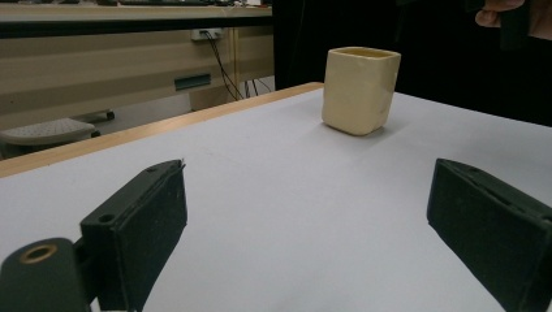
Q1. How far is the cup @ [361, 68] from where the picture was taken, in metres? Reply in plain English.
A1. The distance from the camera to the cup @ [361, 68] is 0.355 m.

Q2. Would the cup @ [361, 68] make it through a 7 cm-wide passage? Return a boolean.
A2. False

